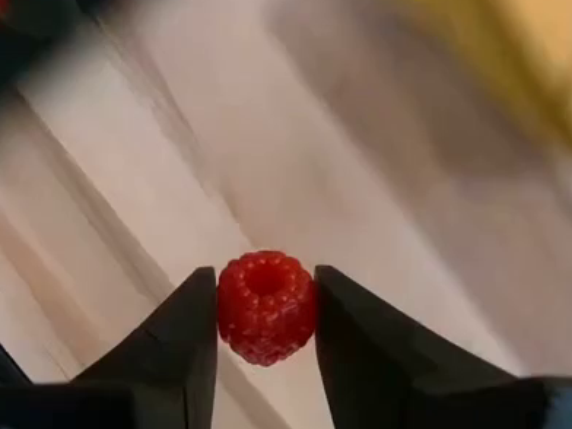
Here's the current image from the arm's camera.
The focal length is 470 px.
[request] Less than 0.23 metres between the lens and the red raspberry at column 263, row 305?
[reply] Yes
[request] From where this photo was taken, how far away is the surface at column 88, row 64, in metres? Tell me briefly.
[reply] Looks like 0.163 metres.
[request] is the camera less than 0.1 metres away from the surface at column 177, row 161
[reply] No
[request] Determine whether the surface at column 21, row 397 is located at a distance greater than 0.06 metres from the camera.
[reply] No
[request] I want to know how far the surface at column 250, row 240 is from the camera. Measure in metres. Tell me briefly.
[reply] About 0.179 metres from the camera.
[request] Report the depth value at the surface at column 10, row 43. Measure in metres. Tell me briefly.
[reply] Depth: 0.149 metres.
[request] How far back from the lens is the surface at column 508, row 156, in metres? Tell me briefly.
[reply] Estimated at 0.160 metres.
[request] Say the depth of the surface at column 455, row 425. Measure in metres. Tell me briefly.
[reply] It's roughly 0.053 metres from the lens.
